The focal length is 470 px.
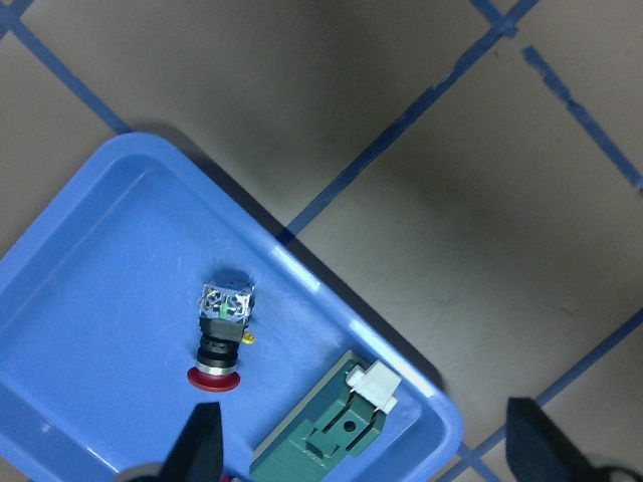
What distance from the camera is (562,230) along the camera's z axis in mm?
349

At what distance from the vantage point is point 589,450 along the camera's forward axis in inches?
15.18

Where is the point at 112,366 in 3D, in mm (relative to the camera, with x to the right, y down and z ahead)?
(-164, 95, 360)

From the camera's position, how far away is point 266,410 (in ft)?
1.217

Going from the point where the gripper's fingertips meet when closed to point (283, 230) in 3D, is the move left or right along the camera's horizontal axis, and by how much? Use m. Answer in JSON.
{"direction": "left", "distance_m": 0.042}

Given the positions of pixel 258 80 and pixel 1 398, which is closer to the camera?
pixel 258 80

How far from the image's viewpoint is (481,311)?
361 mm

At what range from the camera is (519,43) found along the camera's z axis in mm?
323

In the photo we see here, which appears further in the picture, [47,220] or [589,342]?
[589,342]

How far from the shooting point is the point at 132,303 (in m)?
0.352

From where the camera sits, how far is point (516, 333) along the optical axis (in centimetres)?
36.5

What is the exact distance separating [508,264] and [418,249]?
0.230ft

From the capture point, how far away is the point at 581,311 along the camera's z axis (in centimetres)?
36.2

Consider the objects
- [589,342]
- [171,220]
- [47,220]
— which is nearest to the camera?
[47,220]

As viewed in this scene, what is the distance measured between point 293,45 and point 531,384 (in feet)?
1.038

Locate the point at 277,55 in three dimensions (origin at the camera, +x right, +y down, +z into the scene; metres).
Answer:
(-0.032, -0.129, 0.322)

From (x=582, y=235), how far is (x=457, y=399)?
0.159 meters

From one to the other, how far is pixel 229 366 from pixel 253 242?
92mm

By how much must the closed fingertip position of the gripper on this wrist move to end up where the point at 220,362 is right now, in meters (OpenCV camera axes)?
(-0.085, 0.027, 0.168)

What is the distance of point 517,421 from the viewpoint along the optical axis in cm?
13.6

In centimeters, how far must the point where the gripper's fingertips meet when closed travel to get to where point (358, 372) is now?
17.1

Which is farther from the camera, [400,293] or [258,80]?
[400,293]

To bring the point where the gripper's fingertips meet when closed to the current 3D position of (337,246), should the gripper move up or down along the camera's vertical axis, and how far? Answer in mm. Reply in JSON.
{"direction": "up", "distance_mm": 55}

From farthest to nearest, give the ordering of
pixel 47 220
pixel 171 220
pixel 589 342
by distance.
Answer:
pixel 589 342, pixel 171 220, pixel 47 220

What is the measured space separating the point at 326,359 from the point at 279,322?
1.84 inches

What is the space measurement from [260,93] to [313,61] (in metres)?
0.043

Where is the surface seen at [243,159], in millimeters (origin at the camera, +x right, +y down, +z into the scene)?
(-58, -60, 335)
